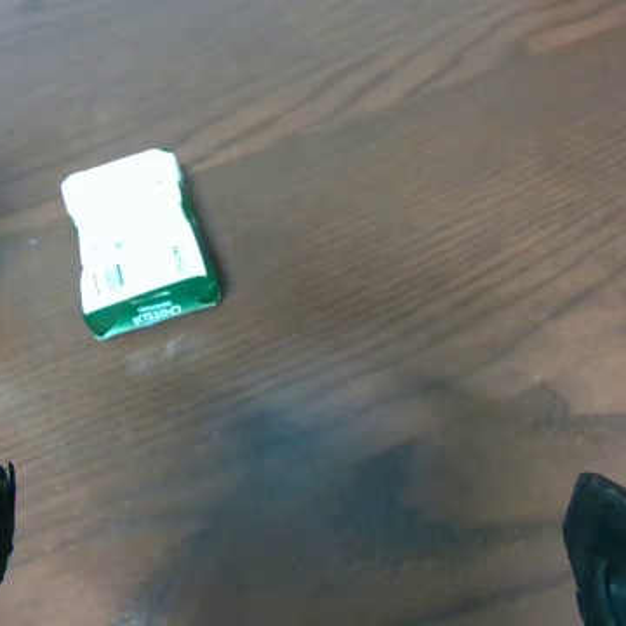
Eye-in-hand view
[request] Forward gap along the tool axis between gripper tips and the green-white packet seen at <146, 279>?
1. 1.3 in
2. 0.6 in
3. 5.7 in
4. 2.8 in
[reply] 3. 5.7 in
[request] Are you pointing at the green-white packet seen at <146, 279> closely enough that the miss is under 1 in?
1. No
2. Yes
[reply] 1. No
